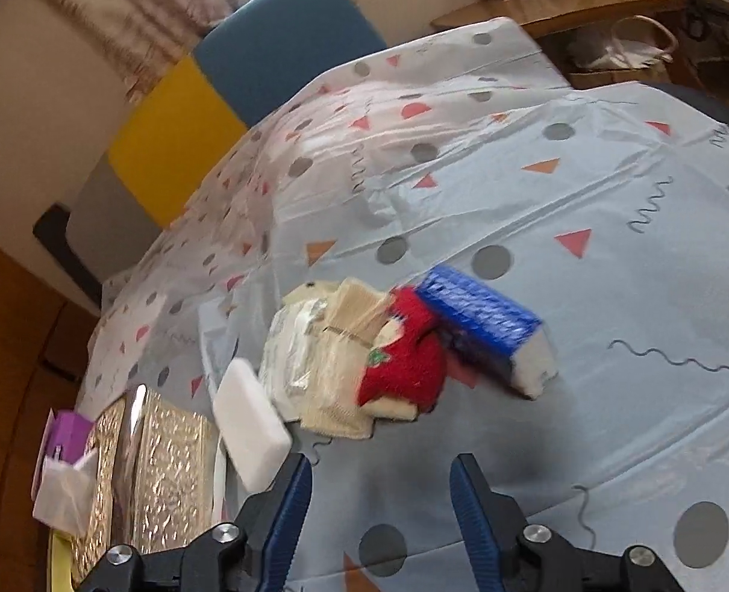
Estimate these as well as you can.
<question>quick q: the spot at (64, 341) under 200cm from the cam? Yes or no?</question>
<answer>yes</answer>
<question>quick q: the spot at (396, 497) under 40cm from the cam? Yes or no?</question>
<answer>yes</answer>
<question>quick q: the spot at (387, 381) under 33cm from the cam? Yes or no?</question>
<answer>yes</answer>
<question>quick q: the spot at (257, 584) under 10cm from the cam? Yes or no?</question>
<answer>yes</answer>
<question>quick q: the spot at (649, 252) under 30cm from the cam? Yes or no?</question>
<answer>yes</answer>
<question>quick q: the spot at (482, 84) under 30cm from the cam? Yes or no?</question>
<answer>no</answer>
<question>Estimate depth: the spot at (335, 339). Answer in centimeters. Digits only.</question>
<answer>23.9</answer>
